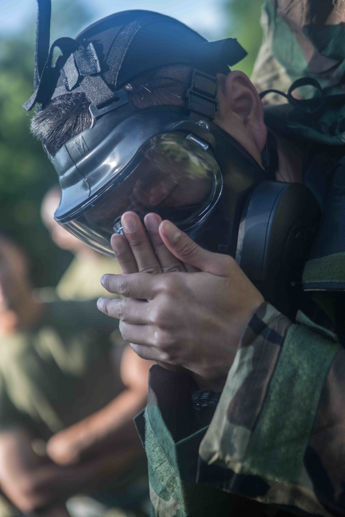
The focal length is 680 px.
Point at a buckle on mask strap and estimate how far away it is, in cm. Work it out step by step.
Pixel: (202, 94)
Opposite edges: (200, 70), (204, 115)
Size in pixels = sqrt((204 - 200)**2 + (115 - 70)**2) = 45 px
Physical size ~ 4.2 cm
Depth = focal length * physical size / size in pixels = 680 * 4.2 / 45 = 63.5 cm
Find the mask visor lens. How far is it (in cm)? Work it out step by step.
Pixel: (154, 189)
Opposite edges: (72, 232), (213, 158)
Size in pixels = sqrt((213 - 72)**2 + (232 - 158)**2) = 159 px
Physical size ~ 14.0 cm
Depth = focal length * physical size / size in pixels = 680 * 14.0 / 159 = 59.9 cm
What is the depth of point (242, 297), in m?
0.528
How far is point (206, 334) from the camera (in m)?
0.526
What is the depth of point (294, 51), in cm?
84.3
